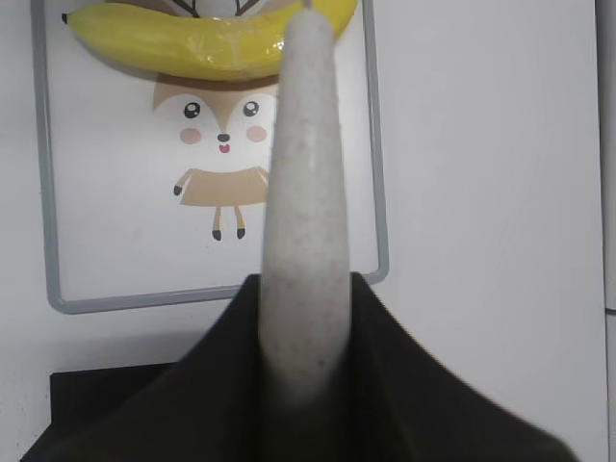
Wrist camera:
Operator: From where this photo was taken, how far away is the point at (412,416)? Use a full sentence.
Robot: The distance from the camera to the point at (412,416) is 6.4 centimeters.
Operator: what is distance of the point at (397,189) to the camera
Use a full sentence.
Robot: From the lens, the point at (397,189) is about 33.4 centimeters away.
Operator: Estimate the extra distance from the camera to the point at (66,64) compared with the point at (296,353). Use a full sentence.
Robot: Relative to the camera, the point at (66,64) is deeper than the point at (296,353) by 21.7 centimeters.
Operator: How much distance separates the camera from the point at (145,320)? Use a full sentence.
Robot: The point at (145,320) has a depth from the camera of 31.2 centimeters.
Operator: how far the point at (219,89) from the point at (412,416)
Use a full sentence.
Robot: The real-world distance between the point at (219,89) and the point at (412,416) is approximately 28.3 centimeters.
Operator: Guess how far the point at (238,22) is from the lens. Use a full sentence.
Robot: The estimated depth of the point at (238,22) from the camera is 29.1 centimeters.
